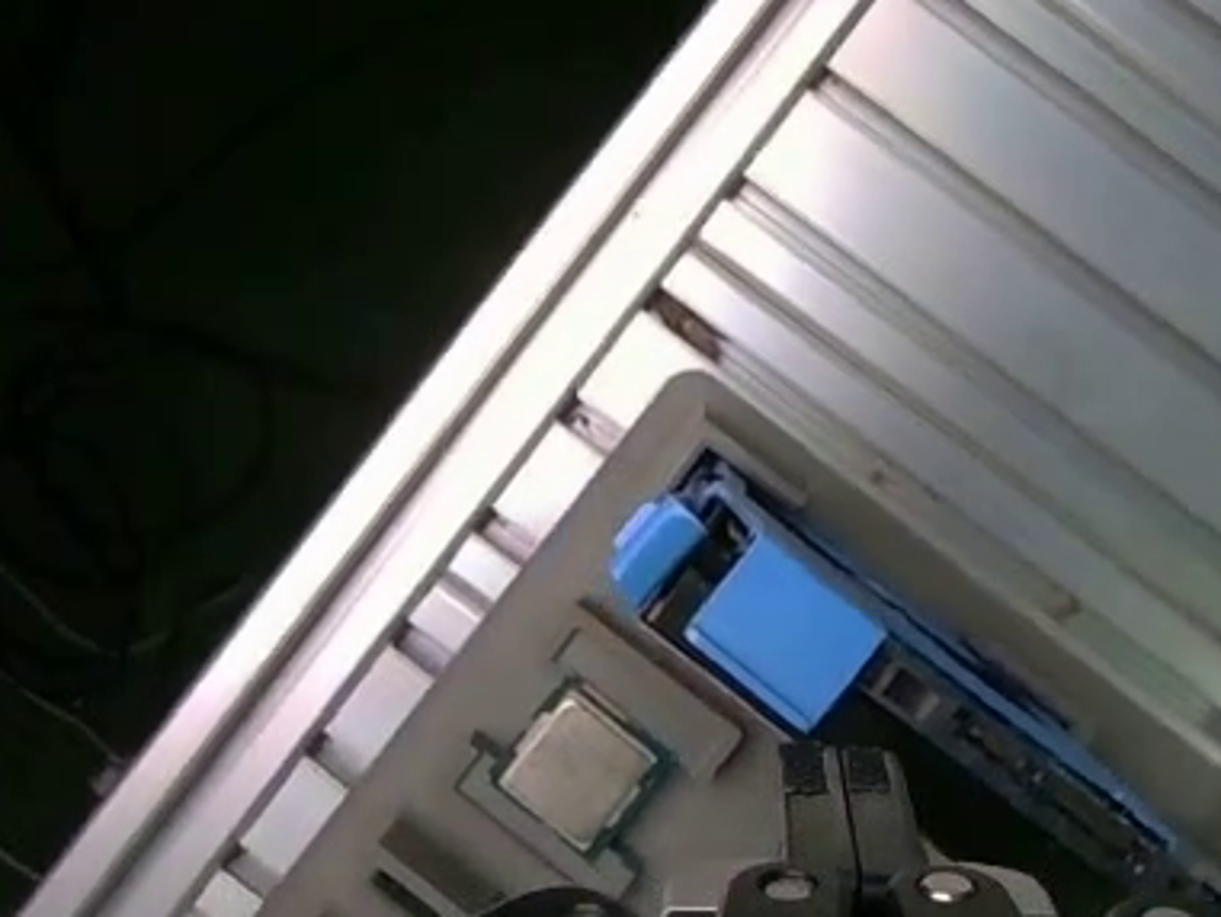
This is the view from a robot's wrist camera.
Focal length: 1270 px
| width of the square silver processor chip near column 578, row 767 in scene (centimeters) | 3 |
| the square silver processor chip near column 578, row 767 depth estimate (centimeters) | 34 |
